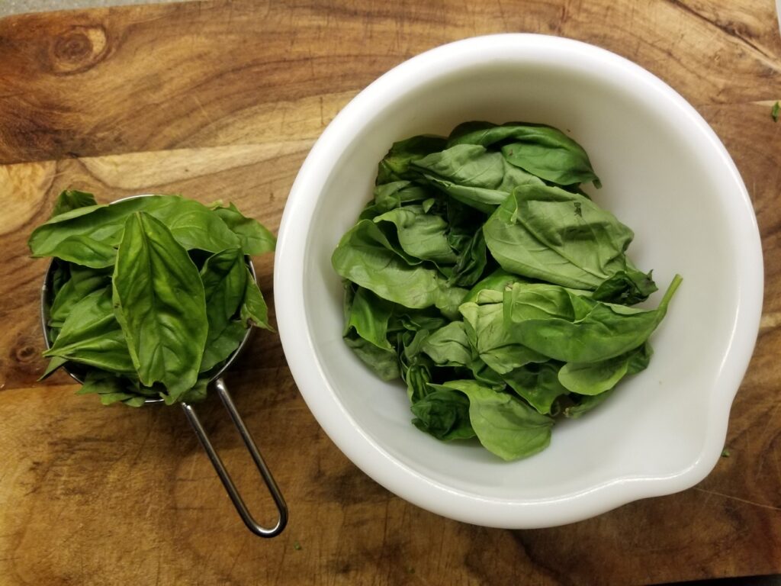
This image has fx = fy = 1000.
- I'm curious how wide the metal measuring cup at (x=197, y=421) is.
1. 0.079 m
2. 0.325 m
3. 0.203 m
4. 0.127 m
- 1. 0.079 m
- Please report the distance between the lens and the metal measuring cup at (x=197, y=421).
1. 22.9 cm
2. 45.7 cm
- 2. 45.7 cm
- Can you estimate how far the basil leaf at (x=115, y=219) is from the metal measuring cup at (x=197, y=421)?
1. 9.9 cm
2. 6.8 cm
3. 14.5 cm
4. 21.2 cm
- 1. 9.9 cm
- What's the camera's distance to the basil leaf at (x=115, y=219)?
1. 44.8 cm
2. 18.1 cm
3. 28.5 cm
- 1. 44.8 cm
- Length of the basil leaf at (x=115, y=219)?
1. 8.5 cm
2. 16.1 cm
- 1. 8.5 cm
